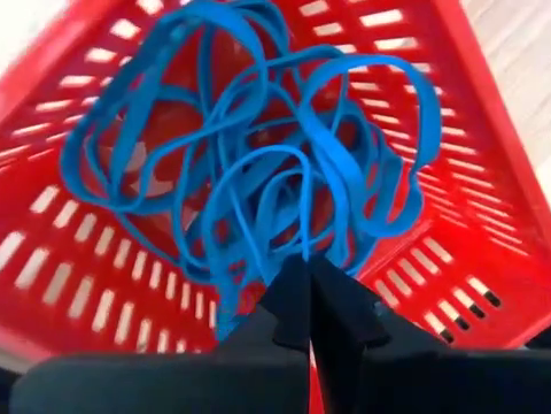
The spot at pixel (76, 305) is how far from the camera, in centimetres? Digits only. 9.3
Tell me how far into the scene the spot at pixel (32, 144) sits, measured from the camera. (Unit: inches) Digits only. 3.3
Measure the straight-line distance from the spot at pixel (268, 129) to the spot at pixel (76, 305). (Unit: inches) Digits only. 2.9
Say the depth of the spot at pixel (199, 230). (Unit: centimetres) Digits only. 12.6
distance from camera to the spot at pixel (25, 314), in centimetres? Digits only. 8.1
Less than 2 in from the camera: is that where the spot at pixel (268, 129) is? No.
